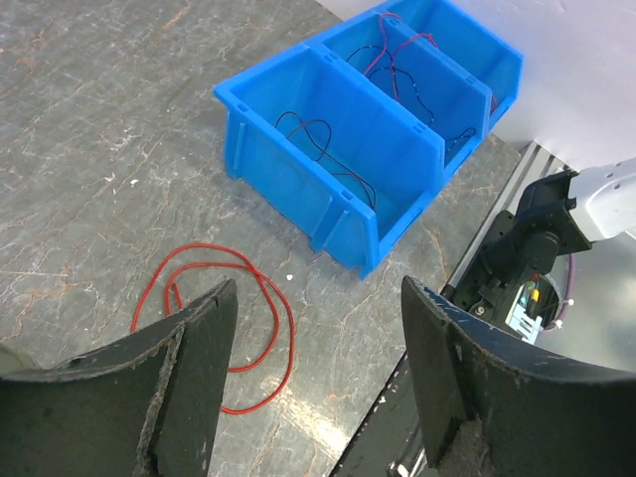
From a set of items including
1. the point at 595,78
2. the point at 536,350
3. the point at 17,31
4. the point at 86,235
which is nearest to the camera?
the point at 536,350

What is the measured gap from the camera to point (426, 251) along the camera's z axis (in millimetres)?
506

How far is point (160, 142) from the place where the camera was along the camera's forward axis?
46.6 centimetres

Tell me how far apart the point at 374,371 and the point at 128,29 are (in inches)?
21.96

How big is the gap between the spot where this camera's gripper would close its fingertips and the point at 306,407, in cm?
26.4

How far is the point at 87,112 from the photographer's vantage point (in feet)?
1.50

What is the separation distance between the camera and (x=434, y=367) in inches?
4.17

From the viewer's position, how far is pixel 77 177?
0.41 m

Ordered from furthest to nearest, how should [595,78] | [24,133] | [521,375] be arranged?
[595,78]
[24,133]
[521,375]

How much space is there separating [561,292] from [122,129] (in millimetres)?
611

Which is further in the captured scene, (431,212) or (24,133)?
(431,212)

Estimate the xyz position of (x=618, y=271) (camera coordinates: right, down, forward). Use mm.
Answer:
(454, 50, 594)

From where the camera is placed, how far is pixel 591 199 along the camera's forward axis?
370 millimetres

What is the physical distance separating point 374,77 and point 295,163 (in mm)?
307

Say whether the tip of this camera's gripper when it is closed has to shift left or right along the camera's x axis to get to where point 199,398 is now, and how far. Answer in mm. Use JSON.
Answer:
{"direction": "left", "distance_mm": 31}

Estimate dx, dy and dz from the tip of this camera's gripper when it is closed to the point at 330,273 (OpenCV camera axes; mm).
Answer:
(10, 20, 299)

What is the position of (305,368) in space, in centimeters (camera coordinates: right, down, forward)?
(-1.9, 12.9, 38.9)

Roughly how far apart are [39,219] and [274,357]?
0.887 ft

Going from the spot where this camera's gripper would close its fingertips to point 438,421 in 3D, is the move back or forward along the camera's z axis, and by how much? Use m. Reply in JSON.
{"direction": "back", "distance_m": 0.046}

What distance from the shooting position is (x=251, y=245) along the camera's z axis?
0.44 m

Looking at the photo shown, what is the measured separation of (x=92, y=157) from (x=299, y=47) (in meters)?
0.27

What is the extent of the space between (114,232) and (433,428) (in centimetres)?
38.5

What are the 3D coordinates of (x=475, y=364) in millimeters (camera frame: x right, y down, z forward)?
(30, 25, 78)

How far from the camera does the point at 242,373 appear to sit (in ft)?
1.21

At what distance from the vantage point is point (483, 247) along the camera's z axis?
0.52 meters

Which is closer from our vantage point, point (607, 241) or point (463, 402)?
point (463, 402)

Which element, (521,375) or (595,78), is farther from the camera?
(595,78)
